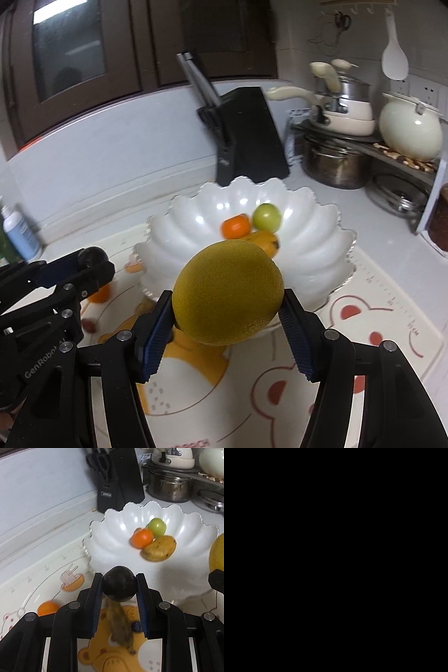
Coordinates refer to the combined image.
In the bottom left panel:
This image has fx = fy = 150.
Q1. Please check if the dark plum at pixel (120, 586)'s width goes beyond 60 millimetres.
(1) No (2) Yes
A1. (1) No

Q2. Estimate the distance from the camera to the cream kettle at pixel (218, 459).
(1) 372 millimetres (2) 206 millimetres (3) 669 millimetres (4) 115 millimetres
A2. (1) 372 millimetres

